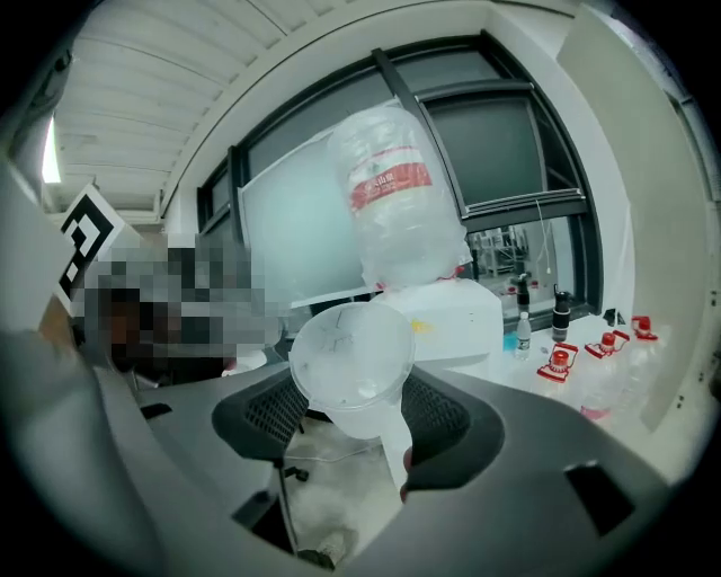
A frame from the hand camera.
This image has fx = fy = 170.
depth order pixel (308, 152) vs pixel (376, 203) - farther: Pixel (308, 152)
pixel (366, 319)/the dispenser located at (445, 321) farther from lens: The dispenser located at (445, 321)
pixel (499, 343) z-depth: 25 cm
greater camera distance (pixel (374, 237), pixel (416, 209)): Pixel (374, 237)
